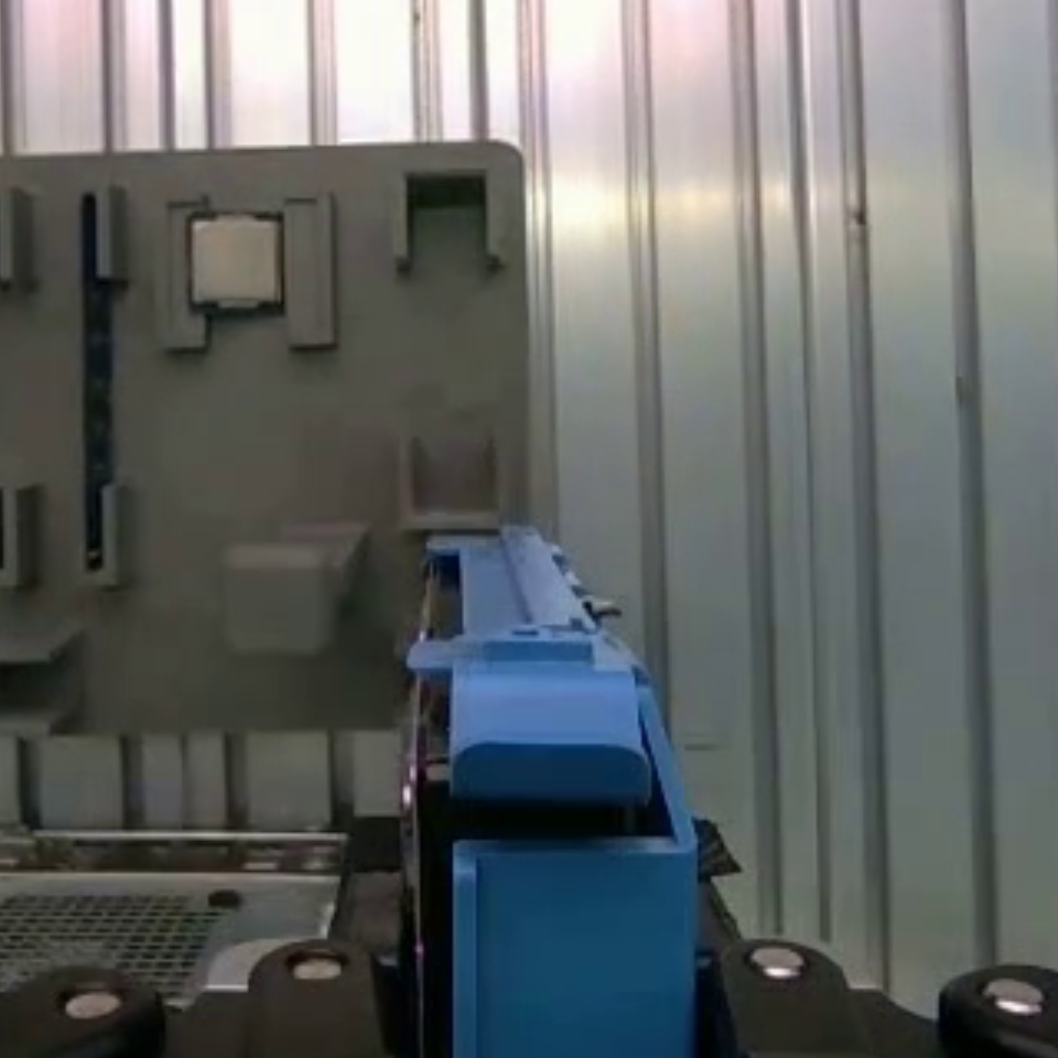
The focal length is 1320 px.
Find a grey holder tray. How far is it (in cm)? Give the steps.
Position in the image: (252, 358)
Opposite edges: (251, 153), (251, 729)
Size in the image = 729 − 153 = 576 px
True size ≈ 21.4 cm
Depth = focal length × true size ÷ size in the image = 1320 × 21.4 ÷ 576 = 49.0 cm
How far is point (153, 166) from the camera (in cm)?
49.3
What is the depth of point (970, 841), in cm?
48.7
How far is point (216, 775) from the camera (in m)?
0.50
